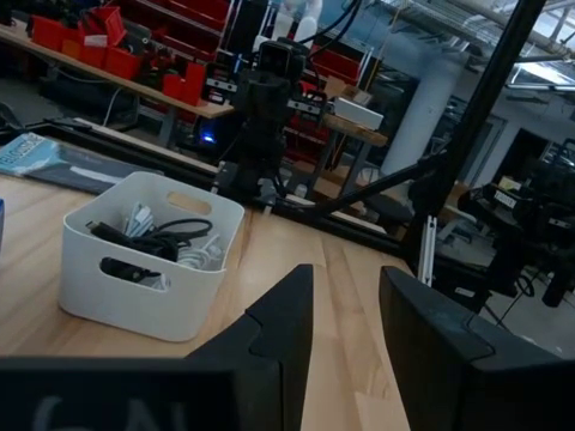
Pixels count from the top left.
- Given the point at x=406, y=243 and the point at x=192, y=308, return the one closer to the camera.
= point at x=192, y=308
- Need to know how much deeper the point at x=446, y=159 is than the point at x=403, y=323. Give it in centimetres.
= 63.2
- Depth reading at the point at x=306, y=162, in centimetres?
= 327.6
- What is the distance between the camera and the point at x=458, y=58, in centimetres?
= 396.2
- the camera and the point at x=510, y=211 more than 200 cm apart? (yes/no)
= no
- How far from the point at x=510, y=211 is the point at x=406, y=243, in centimetres?
= 22.0
- Length of the straight line joining the point at x=403, y=323 and the point at x=192, y=308, in centimetres?
= 27.3
